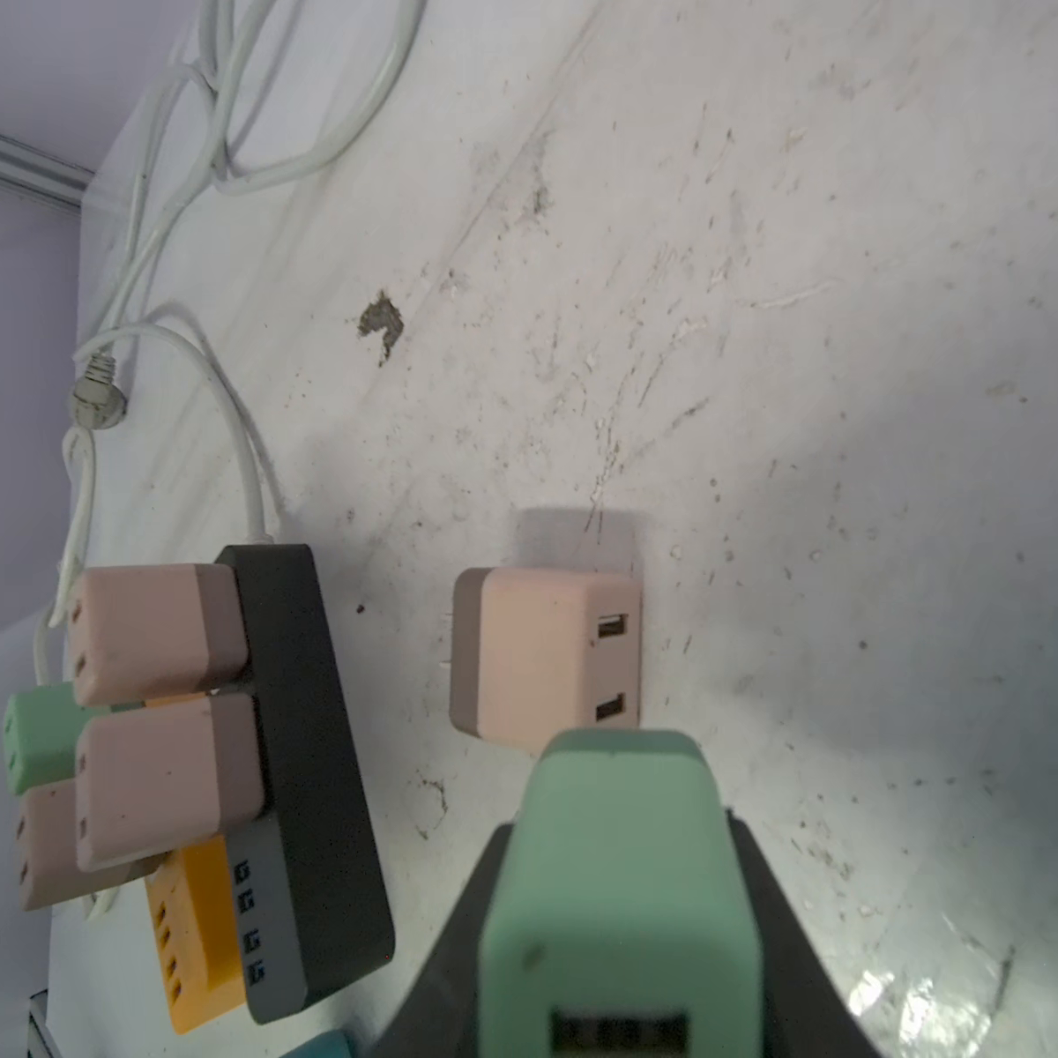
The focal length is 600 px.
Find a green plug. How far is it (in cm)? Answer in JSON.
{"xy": [622, 938], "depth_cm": 5.3}
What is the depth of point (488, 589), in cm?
15.1
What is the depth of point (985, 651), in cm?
10.8
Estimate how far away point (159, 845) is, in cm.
18.3
